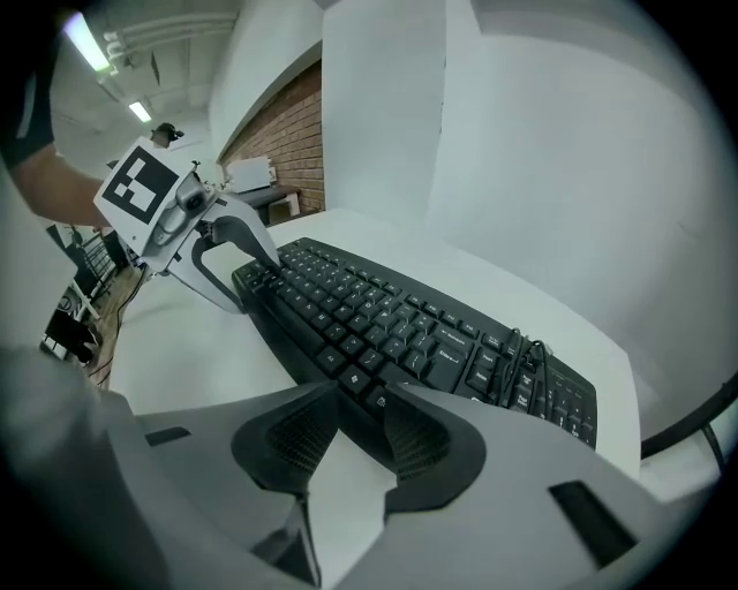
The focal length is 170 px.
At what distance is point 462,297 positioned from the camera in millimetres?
220

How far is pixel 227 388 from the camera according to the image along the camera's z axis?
0.406 feet

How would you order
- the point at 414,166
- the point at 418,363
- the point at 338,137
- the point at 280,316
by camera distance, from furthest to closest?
the point at 338,137 → the point at 414,166 → the point at 280,316 → the point at 418,363

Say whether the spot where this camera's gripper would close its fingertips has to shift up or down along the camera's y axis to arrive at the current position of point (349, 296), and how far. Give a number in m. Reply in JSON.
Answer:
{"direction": "up", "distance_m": 0.052}

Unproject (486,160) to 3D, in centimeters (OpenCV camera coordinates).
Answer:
(20.1, -22.8, 21.5)

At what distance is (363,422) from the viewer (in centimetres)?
11.1

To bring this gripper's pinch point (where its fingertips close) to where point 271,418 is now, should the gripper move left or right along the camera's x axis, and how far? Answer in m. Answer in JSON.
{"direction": "left", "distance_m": 0.031}

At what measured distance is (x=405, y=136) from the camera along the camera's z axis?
284mm

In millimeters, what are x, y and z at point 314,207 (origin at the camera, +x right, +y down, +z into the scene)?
(-323, -546, 985)

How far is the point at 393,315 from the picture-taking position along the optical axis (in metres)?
0.15

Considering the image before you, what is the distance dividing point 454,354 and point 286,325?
148mm

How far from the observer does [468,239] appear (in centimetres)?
30.6

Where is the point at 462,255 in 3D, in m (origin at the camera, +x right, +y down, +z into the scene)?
(0.188, -0.080, 0.310)

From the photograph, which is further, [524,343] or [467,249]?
[467,249]

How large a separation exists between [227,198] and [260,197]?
0.93m

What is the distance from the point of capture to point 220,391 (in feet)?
0.40

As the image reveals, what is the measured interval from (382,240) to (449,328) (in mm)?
247

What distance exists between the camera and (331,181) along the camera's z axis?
50.9 centimetres

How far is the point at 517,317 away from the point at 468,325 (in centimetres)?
12.3

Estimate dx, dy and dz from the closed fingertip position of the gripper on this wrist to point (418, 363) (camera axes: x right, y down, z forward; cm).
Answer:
(4.6, -0.2, 1.9)

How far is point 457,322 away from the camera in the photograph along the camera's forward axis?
0.14 meters

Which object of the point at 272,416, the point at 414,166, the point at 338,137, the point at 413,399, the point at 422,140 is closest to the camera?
the point at 272,416

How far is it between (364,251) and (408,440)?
0.28m

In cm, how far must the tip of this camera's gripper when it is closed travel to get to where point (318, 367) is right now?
3.5

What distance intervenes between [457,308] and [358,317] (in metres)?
0.10

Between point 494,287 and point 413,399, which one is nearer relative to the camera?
point 413,399

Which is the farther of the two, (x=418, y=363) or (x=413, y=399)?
(x=418, y=363)
